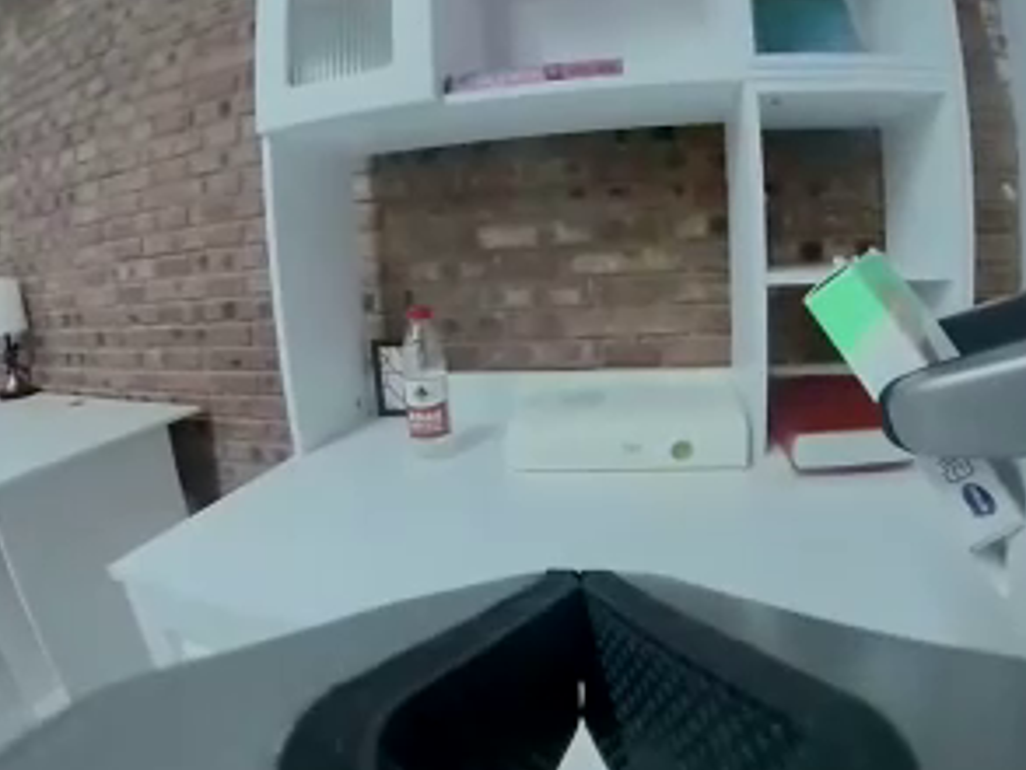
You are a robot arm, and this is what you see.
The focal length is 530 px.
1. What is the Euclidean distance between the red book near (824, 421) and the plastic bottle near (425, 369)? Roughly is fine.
approximately 55 centimetres
